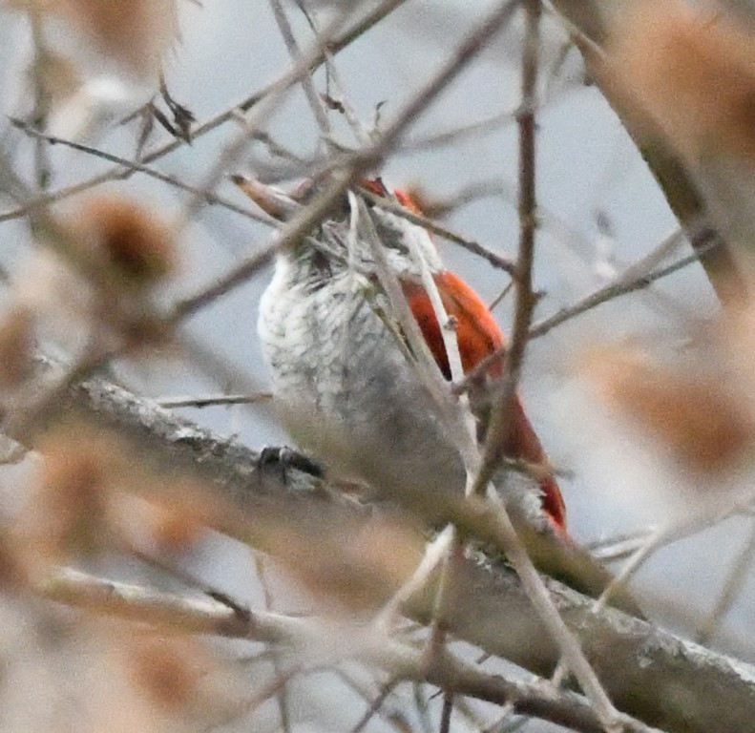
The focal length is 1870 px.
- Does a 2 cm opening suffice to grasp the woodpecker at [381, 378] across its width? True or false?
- false
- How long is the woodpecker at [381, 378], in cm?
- ~12.5 cm
